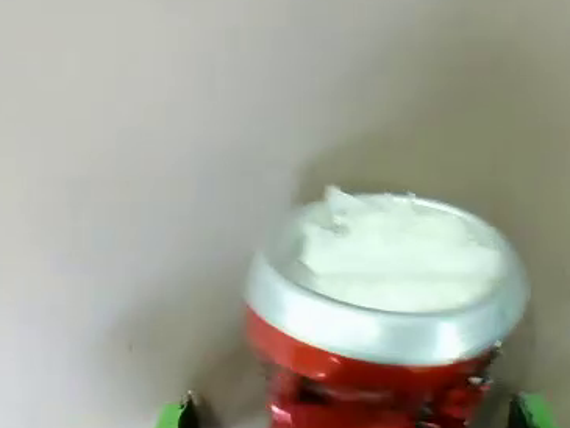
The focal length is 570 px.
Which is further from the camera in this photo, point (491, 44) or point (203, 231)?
point (203, 231)

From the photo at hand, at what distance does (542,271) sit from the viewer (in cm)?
12.8

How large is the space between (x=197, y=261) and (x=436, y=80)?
0.234 ft

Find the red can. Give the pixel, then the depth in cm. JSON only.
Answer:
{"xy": [369, 399], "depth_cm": 10.3}

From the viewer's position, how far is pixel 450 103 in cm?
11.8

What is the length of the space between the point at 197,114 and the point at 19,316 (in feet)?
0.274

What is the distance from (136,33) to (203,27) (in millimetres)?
16

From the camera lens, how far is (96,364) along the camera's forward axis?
0.156m

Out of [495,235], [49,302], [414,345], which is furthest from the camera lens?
[49,302]

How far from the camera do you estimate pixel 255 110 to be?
125 millimetres

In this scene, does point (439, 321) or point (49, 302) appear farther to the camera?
point (49, 302)

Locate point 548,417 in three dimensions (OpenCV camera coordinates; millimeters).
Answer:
(60, 46, 113)

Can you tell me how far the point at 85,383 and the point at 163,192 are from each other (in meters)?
0.068

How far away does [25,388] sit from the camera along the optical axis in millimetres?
165

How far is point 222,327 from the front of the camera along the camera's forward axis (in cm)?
14.5

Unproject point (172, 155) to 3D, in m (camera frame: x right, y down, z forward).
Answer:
(-0.026, -0.014, 0.131)

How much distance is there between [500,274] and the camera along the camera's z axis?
99 millimetres

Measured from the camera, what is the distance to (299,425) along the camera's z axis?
0.355ft
